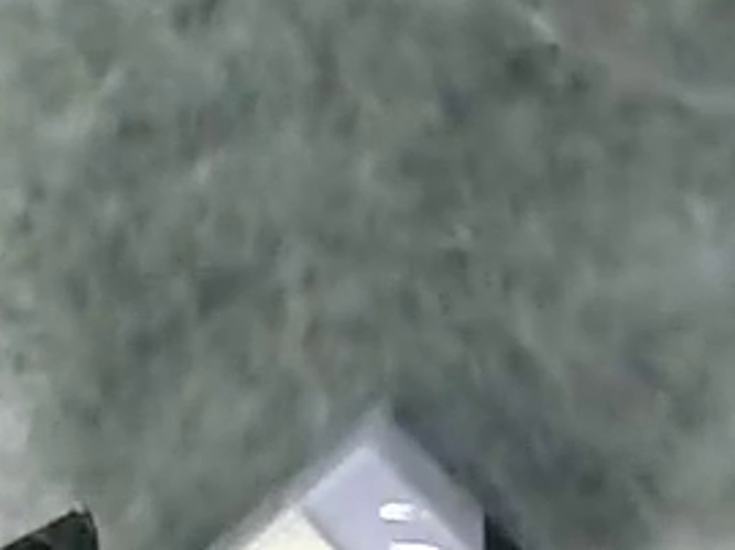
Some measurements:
Input: What's the distance from my viewpoint to the point at (537, 93)?
[A] 117 millimetres
[B] 212 millimetres
Output: [A] 117 millimetres
Input: What's the distance from my viewpoint to the point at (660, 453)?
[A] 256 millimetres
[B] 122 millimetres
Output: [B] 122 millimetres
Input: What's the distance from my viewpoint to the point at (494, 181)?
[A] 237 millimetres
[B] 118 millimetres
Output: [B] 118 millimetres
Input: What's the distance from my viewpoint to the point at (423, 276)?
[A] 72 millimetres
[B] 201 millimetres
[C] 120 millimetres
[D] 334 millimetres
Output: [C] 120 millimetres
Input: What's the distance from my viewpoint to the point at (83, 352)?
[A] 125 millimetres
[B] 253 millimetres
Output: [A] 125 millimetres
